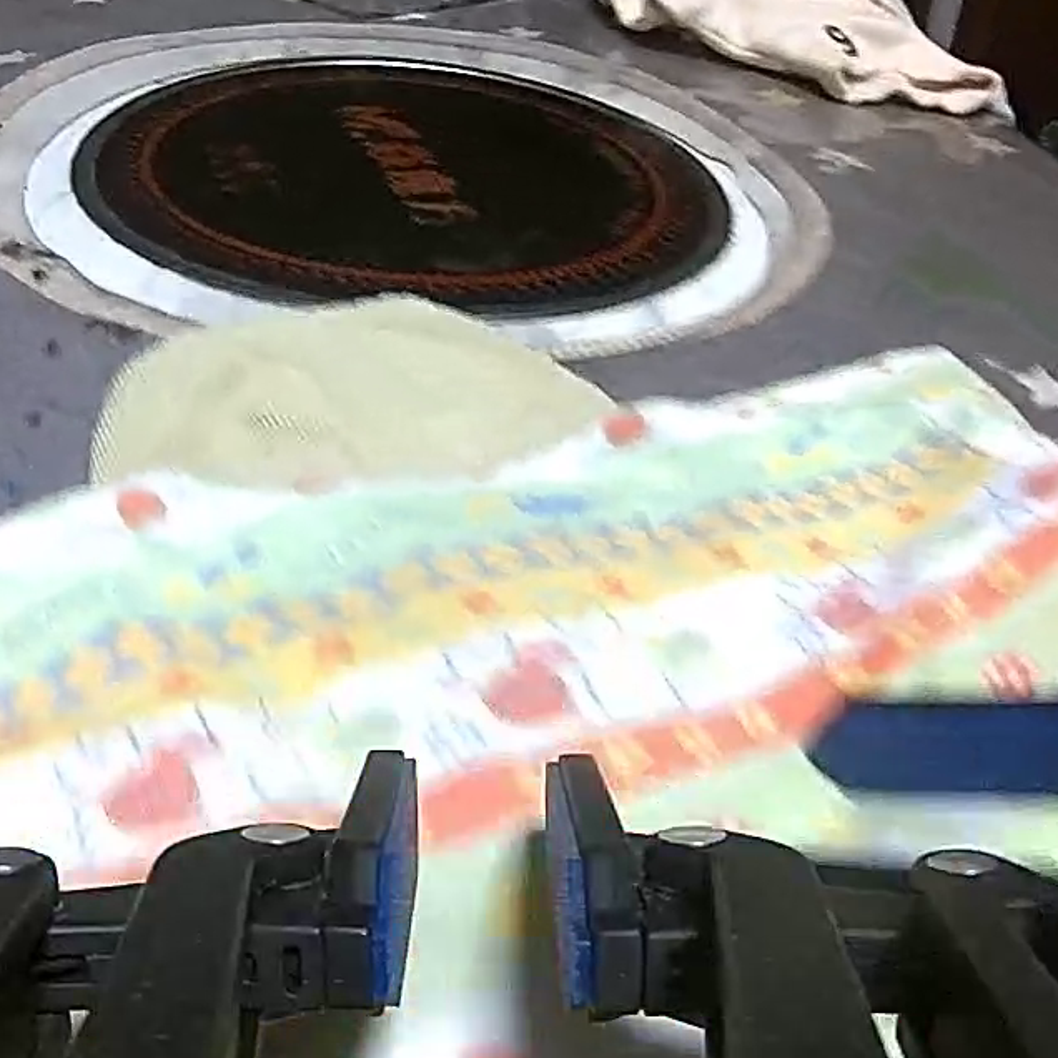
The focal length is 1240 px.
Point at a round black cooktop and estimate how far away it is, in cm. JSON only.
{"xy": [486, 195], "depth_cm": 42.4}
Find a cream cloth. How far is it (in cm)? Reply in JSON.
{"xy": [754, 0], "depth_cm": 57.8}
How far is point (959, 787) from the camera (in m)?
0.184
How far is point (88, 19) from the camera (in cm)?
54.5
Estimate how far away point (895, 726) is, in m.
0.191
